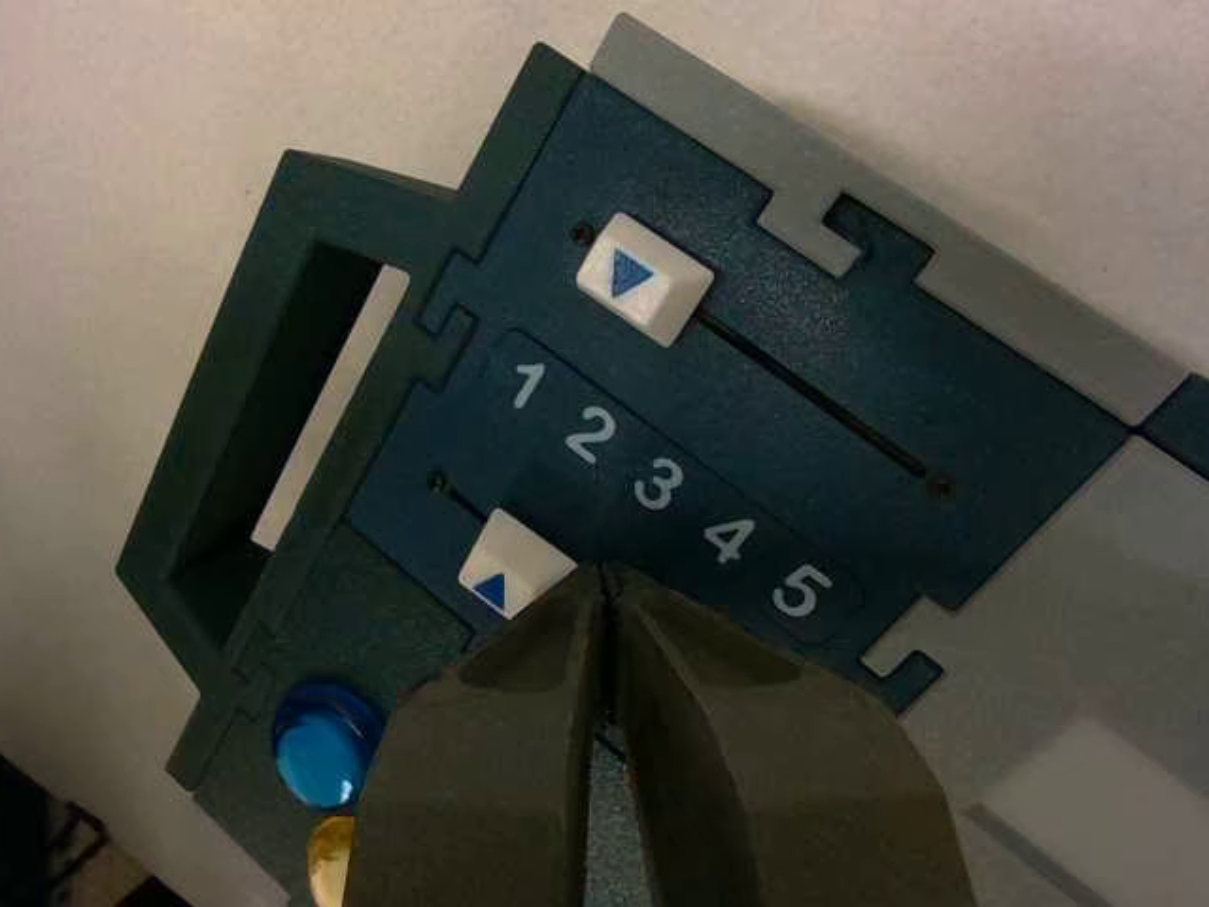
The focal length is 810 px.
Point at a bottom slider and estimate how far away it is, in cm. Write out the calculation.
Position in the image: (514, 567)
Edges: (488, 604), (537, 535)
Apparent span = √((537 - 488)² + (604 - 535)²) = 85 px
True span ≈ 1.6 cm
Depth = focal length × true span / apparent span = 810 × 1.6 / 85 = 15.2 cm
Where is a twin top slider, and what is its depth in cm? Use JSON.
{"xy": [643, 280], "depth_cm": 12.1}
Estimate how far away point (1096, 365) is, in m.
0.115
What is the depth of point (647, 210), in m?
0.133
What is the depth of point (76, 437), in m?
0.321
